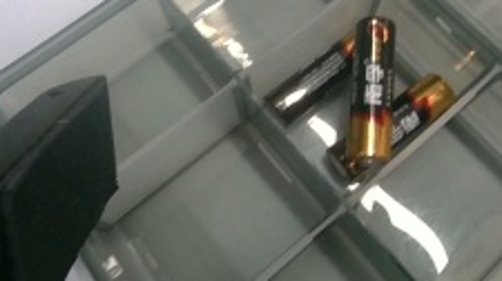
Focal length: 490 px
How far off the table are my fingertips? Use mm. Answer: 72
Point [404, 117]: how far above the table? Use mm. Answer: 17
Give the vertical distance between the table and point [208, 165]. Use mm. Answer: 0
